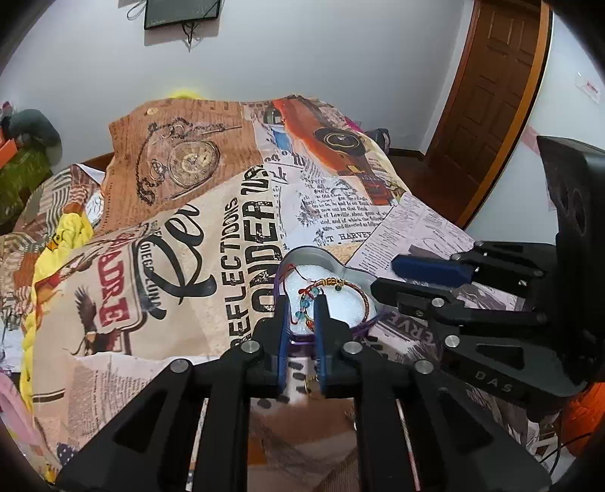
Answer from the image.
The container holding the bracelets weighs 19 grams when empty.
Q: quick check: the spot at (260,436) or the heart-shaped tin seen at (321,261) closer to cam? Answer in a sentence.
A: Comparing the spot at (260,436) with the heart-shaped tin seen at (321,261), the nearer to the camera is the spot at (260,436).
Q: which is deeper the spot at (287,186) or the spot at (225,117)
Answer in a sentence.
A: Between the spot at (287,186) and the spot at (225,117), the greater distance from the camera belongs to the spot at (225,117).
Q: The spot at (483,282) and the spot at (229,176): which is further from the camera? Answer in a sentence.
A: Depth comparison of the spot at (483,282) and the spot at (229,176): the farther is the spot at (229,176).
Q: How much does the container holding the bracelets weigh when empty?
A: It weighs 19 grams when empty.
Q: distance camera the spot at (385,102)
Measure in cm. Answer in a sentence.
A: The z-distance from the camera to the spot at (385,102) is 150.7 cm.
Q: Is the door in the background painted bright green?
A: No, it's brown.
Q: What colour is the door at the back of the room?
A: The door is brown.
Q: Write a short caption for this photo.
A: Gripper reaching for bracelets in a tin
